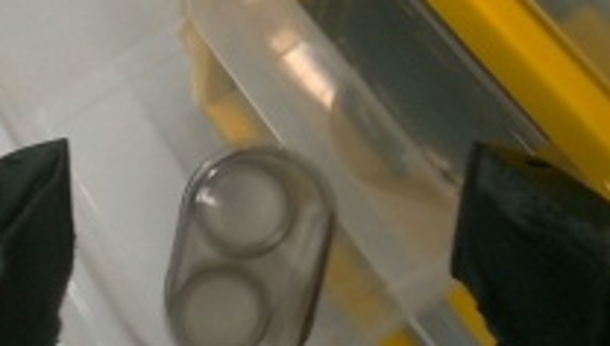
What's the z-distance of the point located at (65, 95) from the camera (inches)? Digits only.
8.2
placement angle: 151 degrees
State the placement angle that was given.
151 degrees
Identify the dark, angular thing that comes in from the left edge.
It is one of the gripper's fingers.
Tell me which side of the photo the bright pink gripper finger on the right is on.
The right, but that finger is black, not pink.
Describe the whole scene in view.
Two dark gripper fingers reach in from the left and right edges, with a see-through object with two round rings between them. Behind it are clear plastic surfaces and yellow parts, some of them blurry. A pale surface shows on the left.
